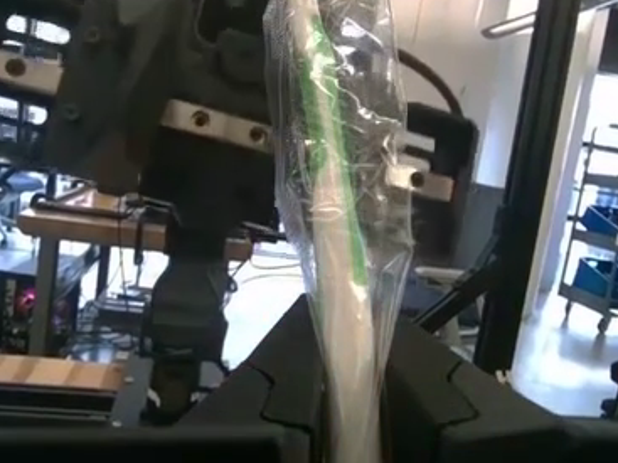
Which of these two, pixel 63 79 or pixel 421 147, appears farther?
pixel 421 147

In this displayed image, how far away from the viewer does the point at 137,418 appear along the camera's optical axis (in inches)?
22.24

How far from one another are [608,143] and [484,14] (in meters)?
1.379

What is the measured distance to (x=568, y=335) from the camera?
391.5cm

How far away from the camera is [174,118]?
0.184 m

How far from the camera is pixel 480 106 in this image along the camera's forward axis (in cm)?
426.9

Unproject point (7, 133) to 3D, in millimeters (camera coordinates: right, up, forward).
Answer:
(-96, 31, 169)

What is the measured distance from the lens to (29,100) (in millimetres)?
172

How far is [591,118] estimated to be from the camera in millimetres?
4493

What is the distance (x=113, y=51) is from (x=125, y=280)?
2.763 metres

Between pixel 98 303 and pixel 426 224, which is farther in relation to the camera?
pixel 98 303

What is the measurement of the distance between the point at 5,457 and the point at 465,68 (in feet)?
14.869

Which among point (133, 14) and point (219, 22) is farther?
point (219, 22)

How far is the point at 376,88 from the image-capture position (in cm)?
9.6

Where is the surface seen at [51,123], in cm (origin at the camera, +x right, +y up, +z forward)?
(-7.8, 3.3, 16.1)

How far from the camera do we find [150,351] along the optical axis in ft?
1.893

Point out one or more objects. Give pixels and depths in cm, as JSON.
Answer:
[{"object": "wrapped toothbrush", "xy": [334, 164], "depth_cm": 9.1}]

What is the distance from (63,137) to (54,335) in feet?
6.773
